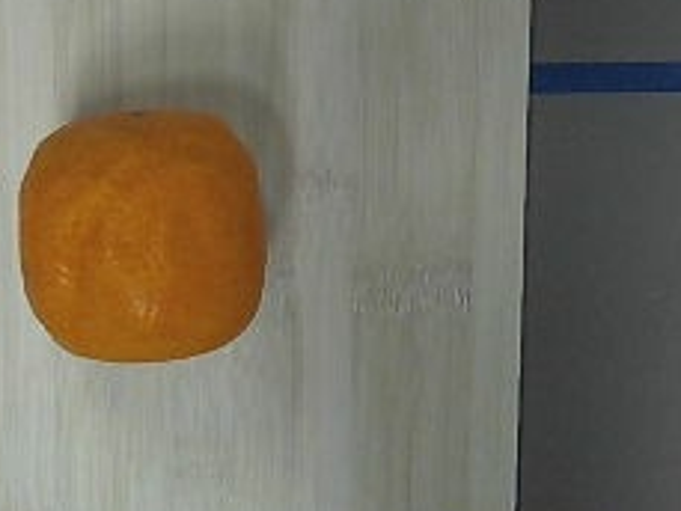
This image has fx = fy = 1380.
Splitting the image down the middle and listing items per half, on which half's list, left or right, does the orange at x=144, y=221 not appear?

Right

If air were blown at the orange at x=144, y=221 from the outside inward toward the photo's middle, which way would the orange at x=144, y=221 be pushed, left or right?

Right

